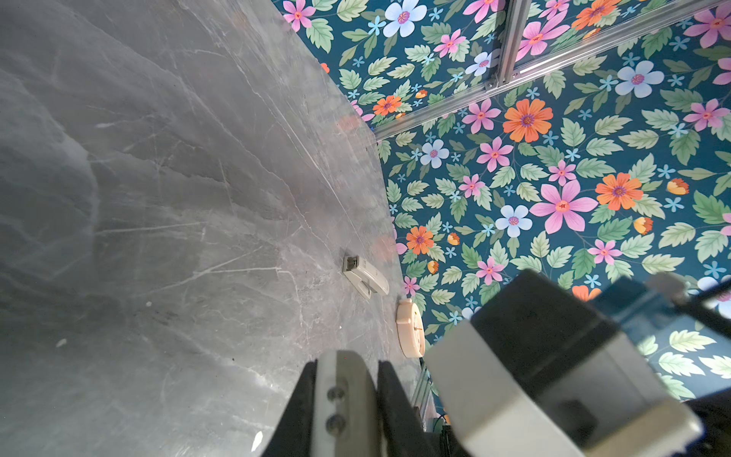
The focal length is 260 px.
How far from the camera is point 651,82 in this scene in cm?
62.4

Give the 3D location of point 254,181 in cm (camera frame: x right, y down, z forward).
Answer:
(-10.3, -4.9, 27.3)

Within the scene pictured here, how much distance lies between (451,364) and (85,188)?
7.99 inches

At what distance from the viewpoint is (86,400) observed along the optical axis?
0.128m

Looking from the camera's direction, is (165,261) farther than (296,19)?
No

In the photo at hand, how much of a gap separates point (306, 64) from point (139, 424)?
19.68 inches

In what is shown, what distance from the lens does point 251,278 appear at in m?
0.240

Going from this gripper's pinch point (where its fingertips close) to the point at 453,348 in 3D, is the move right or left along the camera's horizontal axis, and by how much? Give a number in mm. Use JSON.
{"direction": "right", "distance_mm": 33}

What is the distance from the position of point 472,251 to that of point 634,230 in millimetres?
362

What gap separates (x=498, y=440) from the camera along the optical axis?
0.060m

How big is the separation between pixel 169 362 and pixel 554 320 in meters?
0.205

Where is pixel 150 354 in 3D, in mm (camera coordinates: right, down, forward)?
(-123, 71, 156)

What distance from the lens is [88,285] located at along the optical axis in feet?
0.451

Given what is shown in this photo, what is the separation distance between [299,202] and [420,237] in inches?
22.64

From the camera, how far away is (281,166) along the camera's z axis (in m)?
0.327

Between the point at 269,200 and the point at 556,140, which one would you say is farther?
the point at 556,140

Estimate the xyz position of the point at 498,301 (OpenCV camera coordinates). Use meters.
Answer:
(0.046, 0.021, 0.079)

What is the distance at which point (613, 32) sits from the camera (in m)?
0.639

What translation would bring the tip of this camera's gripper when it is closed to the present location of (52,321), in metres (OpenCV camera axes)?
(-0.143, -0.010, 0.029)

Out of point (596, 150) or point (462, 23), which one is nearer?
point (462, 23)

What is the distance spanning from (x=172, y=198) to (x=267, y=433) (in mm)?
199

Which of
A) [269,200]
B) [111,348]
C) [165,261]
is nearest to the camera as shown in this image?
[111,348]

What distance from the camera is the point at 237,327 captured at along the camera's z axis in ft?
0.709

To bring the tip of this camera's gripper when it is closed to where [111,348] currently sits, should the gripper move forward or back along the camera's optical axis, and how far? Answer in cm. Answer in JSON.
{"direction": "forward", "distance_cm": 4.6}

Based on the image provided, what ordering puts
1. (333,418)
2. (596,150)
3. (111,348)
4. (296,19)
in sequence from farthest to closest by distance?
(596,150) > (296,19) > (111,348) > (333,418)

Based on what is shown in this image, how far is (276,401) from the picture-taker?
238 millimetres

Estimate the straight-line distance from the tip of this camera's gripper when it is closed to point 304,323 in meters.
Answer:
0.220
